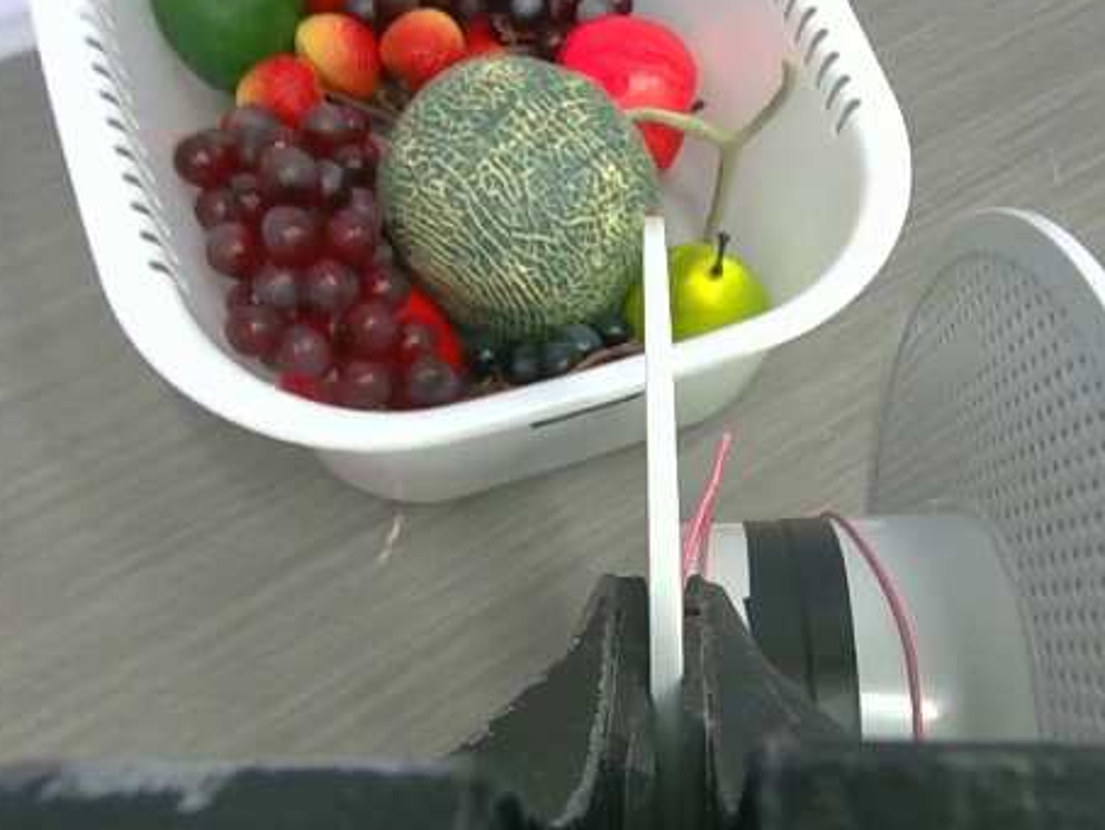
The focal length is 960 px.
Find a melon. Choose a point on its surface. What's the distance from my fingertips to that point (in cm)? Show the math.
Where the fingertips would meet: at (664, 601), depth ≈ 14.9 cm
Melon: at (519, 176), depth ≈ 36.7 cm
Ahead = object depth − fingertip depth = 36.7 − 14.9 = 21.8 cm
Right of the fingertips ≈ -6.1 cm
Down from the fingertips ≈ -13.7 cm
Distance = √(ahead² + right² + down²) = √(21.8² + (-6.1)² + (-13.7)²) = 26.5 cm
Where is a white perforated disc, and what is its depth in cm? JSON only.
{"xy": [1033, 419], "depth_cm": 15.8}
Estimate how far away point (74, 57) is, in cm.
32.4
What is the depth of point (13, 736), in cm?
38.6
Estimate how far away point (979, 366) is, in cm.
18.2
